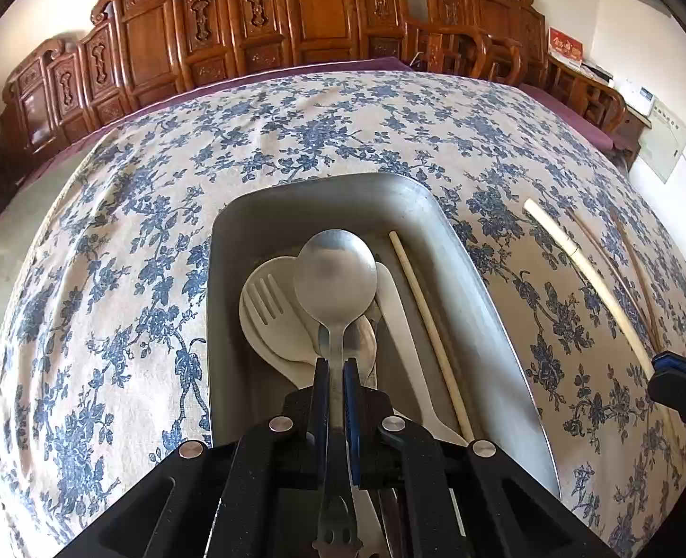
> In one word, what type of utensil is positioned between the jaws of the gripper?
Spoon
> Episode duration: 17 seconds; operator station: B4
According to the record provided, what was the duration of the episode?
The duration of the episode was 17 seconds.
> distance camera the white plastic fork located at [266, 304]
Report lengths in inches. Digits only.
5.8
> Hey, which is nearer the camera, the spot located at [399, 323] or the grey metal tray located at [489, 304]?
grey metal tray
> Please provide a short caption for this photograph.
A black gripper reaches into a grey container of utensils on a floral-covered table.
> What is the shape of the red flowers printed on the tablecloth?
The printed flowers are blue, not red.
